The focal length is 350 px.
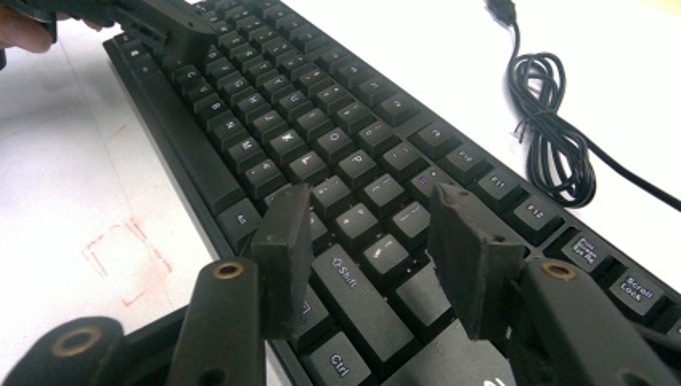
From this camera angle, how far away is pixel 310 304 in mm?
129

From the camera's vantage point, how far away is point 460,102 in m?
0.22

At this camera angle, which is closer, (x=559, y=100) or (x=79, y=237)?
(x=79, y=237)

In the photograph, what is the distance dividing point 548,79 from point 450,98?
2.34 inches

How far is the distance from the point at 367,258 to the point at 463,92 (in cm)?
14.3

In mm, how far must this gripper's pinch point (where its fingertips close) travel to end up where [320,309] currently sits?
42

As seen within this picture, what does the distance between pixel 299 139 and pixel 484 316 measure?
0.13m

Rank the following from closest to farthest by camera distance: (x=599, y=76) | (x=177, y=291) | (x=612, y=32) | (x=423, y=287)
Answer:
(x=423, y=287) < (x=177, y=291) < (x=599, y=76) < (x=612, y=32)

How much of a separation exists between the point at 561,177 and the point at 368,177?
96 mm

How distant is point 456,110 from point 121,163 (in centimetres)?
20.2

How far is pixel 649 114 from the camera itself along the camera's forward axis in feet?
0.68

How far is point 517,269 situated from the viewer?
0.231 feet

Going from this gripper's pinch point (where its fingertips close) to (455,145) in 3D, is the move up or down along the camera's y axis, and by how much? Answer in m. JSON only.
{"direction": "up", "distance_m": 0.029}

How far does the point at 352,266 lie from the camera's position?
0.14 metres

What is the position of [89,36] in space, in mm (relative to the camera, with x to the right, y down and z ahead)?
(-205, -128, 284)

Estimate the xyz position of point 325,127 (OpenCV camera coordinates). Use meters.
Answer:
(-0.008, -0.033, 0.181)

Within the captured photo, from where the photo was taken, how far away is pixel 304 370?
119 millimetres

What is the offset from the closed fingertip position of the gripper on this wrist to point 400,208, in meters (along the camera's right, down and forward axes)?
(0.018, 0.000, 0.040)

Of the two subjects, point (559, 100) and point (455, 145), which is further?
point (559, 100)

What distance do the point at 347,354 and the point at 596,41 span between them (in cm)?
28.0

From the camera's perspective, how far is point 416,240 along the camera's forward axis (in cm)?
14.1

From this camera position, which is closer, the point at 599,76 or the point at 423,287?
the point at 423,287

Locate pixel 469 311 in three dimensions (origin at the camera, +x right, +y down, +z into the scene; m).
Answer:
(0.028, 0.026, 0.076)

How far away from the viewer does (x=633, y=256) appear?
0.15 m

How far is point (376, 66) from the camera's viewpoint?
0.794ft

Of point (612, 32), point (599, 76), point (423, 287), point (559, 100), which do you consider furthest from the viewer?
point (612, 32)

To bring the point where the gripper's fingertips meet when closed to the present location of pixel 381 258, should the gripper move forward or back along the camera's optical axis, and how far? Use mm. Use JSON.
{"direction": "forward", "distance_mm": 24}
